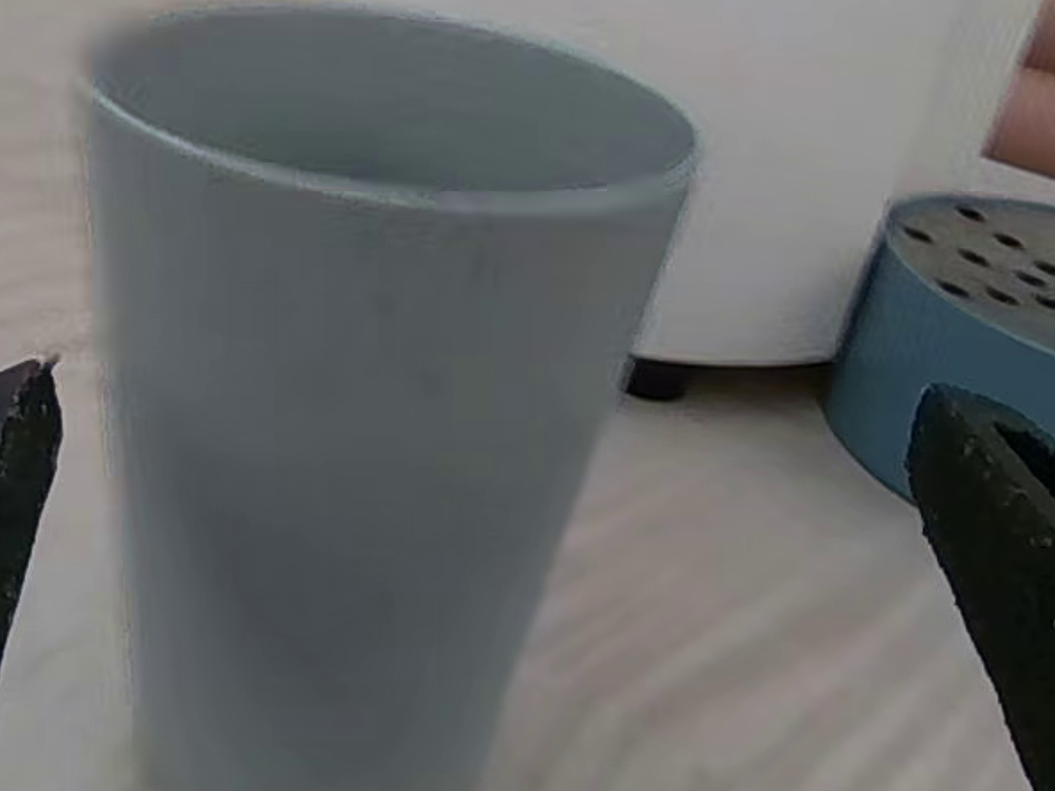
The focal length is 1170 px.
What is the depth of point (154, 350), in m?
0.137
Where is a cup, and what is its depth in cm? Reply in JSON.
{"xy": [363, 418], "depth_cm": 13.2}
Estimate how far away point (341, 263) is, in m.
0.120
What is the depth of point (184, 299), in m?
0.129
